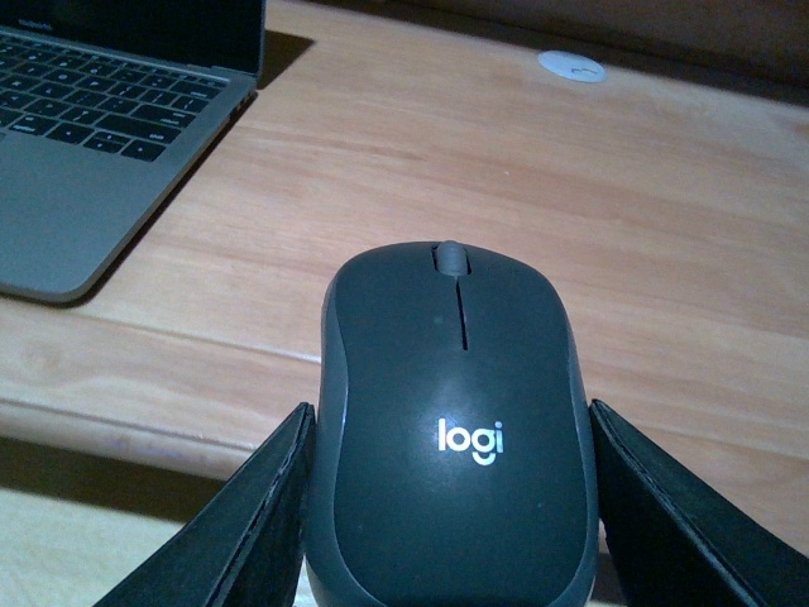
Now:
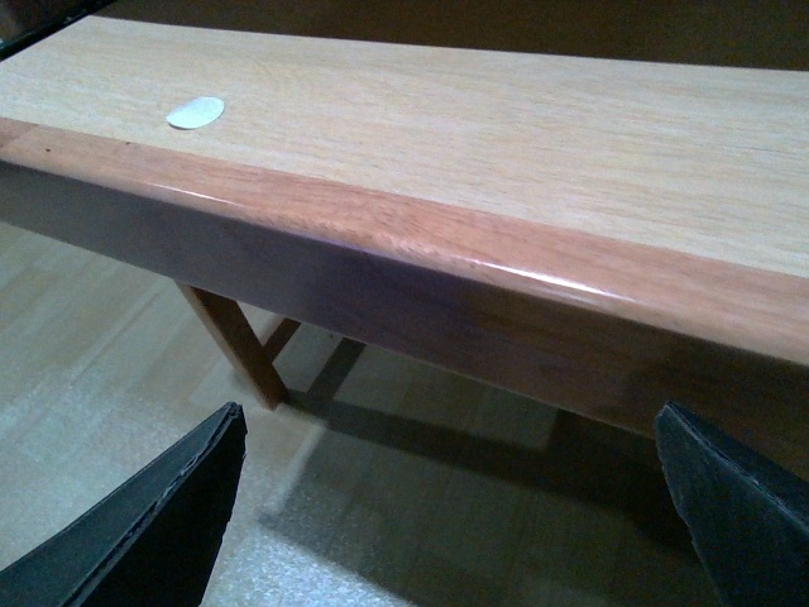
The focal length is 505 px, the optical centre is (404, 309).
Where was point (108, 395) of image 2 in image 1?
out of view
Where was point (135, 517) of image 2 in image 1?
on the gripper
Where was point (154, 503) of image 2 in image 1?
on the gripper
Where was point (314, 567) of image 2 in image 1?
out of view
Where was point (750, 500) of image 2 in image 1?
on the gripper
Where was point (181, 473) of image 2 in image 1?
on the gripper
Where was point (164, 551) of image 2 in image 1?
on the gripper
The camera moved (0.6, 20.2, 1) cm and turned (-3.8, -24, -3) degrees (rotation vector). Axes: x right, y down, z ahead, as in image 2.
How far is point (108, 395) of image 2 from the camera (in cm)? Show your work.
Same point in image 1: out of view, so can't triangulate
Depth ~ 97.3 cm
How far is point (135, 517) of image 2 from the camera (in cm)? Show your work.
Same point in image 1: it moves with the camera, so can't triangulate
Depth ~ 6.8 cm
